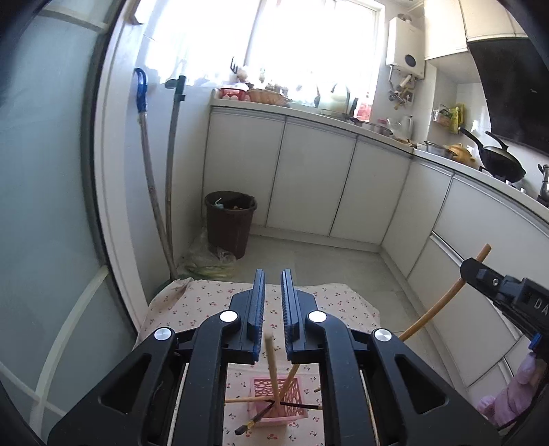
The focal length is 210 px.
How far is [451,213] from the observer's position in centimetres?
72.6

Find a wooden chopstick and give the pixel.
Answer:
(269, 357)

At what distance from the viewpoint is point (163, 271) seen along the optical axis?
71.6 centimetres

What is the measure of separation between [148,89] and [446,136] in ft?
6.149

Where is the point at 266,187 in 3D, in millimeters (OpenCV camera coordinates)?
(-43, -203, 1156)

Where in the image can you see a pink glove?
(511, 394)

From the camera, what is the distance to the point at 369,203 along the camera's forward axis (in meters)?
1.198

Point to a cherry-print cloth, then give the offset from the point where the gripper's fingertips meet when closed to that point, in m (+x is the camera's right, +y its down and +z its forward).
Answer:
(192,305), offset (-0.199, 0.163, 0.332)

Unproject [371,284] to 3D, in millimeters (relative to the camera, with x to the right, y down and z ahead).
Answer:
(543, 341, 1065)

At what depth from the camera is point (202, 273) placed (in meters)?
0.909

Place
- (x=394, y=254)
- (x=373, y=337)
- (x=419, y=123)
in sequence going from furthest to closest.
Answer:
(x=419, y=123) > (x=394, y=254) > (x=373, y=337)

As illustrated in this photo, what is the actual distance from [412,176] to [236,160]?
3.379ft

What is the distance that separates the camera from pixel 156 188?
0.603 metres

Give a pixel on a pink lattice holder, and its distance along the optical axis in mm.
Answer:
(280,399), 232 mm

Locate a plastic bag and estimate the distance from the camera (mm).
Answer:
(209, 262), 945 mm

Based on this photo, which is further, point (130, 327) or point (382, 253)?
point (382, 253)

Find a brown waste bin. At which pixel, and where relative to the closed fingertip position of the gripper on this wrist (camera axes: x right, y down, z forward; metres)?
(230, 219), offset (-0.195, -0.054, 0.800)

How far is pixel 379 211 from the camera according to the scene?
122.0 centimetres

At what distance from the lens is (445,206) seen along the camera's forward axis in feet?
2.519

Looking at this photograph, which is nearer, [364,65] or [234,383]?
[234,383]

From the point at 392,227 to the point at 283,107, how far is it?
97.7 centimetres

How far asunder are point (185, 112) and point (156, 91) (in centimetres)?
25.2

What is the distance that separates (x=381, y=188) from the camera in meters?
1.152
